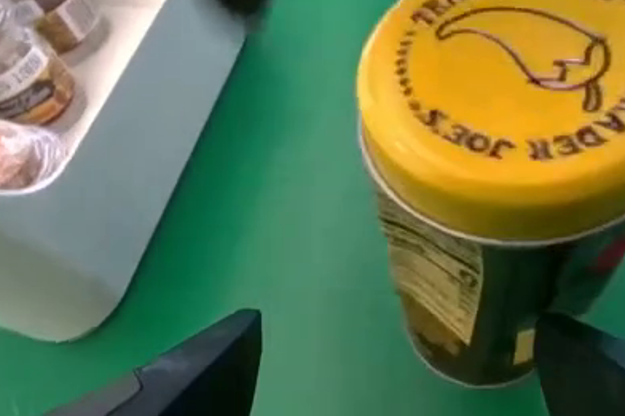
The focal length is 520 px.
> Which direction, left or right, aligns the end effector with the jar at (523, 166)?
right
